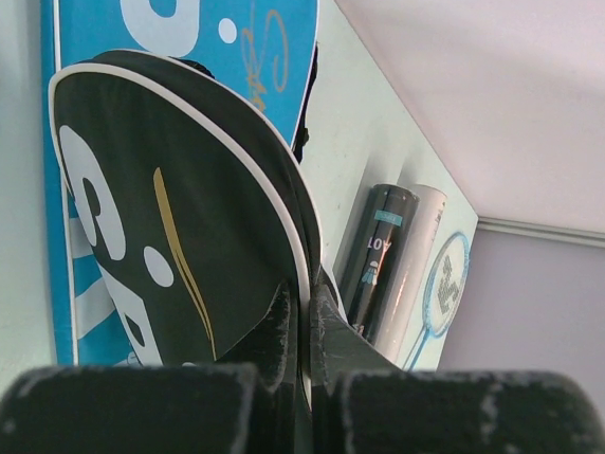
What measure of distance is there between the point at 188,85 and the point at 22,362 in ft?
0.761

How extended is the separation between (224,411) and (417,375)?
16mm

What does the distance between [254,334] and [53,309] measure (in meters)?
0.245

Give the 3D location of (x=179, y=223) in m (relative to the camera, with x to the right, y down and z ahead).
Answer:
(-0.055, -0.001, 0.186)

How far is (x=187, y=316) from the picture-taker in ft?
0.696

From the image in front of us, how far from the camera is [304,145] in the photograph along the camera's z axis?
442 mm

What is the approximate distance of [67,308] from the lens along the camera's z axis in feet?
0.922

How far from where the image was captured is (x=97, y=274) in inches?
11.52

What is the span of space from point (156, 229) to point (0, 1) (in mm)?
162

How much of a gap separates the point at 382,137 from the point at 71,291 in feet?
1.467

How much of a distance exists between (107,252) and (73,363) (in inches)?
3.76

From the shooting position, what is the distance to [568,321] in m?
0.881

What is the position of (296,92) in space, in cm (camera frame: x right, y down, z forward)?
(-0.6, -13.3, 41.4)

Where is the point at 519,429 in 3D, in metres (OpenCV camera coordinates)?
(0.017, 0.016, 0.031)

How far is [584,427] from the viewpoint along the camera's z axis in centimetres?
3.1

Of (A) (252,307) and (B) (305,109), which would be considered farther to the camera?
(B) (305,109)

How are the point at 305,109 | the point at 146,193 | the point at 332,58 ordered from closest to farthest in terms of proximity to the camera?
the point at 146,193 → the point at 305,109 → the point at 332,58

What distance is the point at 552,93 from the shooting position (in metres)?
0.500

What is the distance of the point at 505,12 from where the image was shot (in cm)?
41.2

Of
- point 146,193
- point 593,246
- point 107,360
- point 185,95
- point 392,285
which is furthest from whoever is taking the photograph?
point 593,246

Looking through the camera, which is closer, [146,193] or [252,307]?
[252,307]

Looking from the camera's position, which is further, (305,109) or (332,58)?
(332,58)

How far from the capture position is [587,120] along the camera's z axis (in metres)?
0.526
